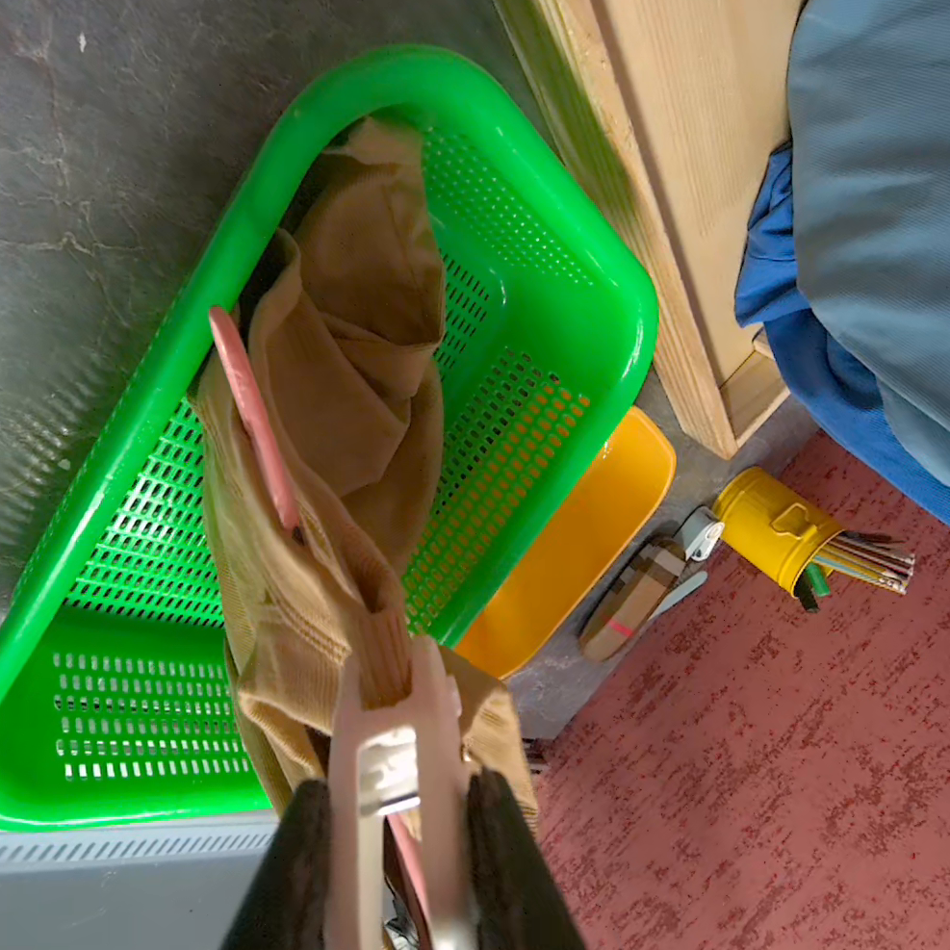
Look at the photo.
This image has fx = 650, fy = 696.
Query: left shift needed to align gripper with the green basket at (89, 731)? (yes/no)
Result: yes
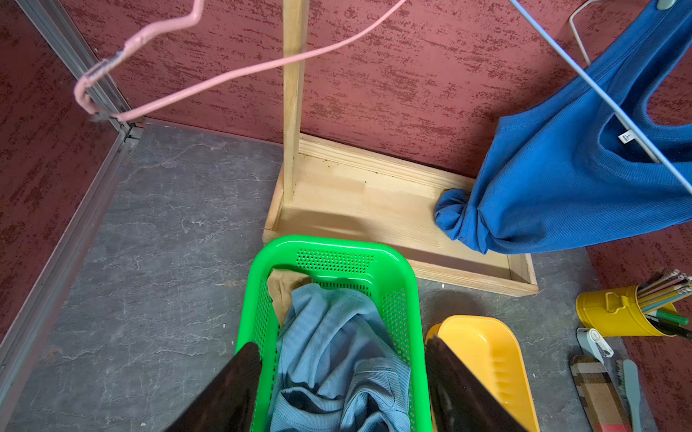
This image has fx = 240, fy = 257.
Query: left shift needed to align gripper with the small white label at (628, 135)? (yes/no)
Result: no
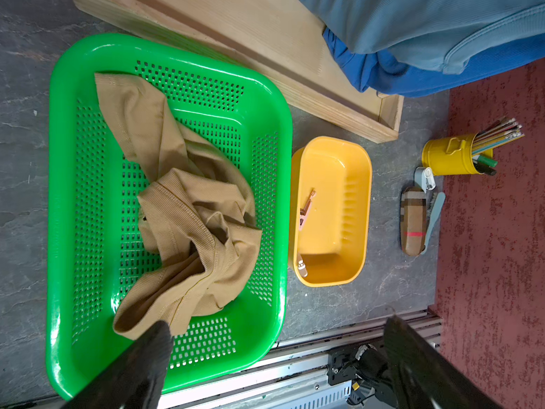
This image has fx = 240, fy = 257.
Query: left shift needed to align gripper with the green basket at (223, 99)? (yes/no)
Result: yes
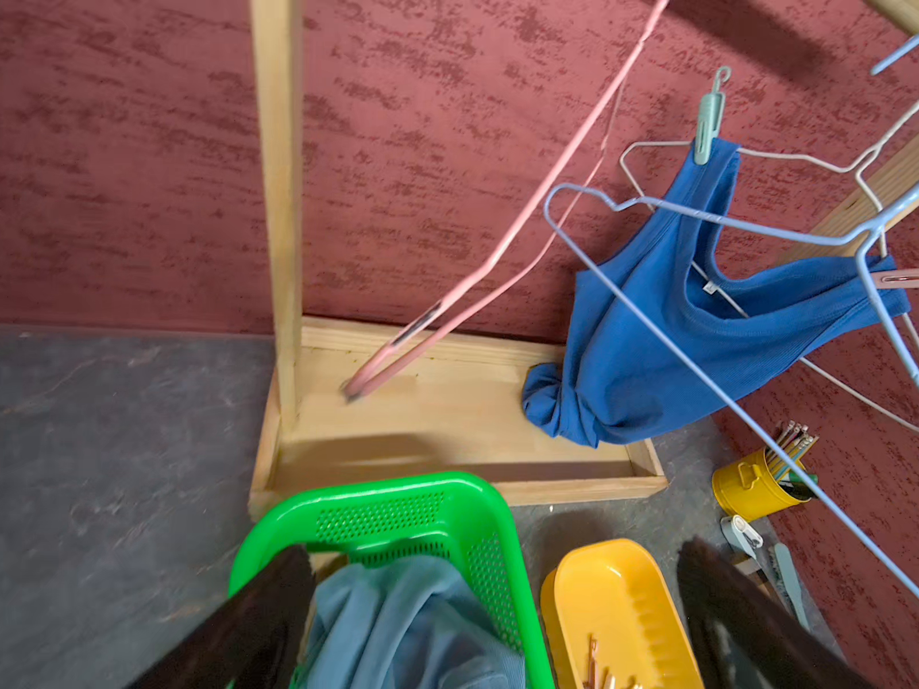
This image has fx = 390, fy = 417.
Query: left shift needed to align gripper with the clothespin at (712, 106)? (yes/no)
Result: no
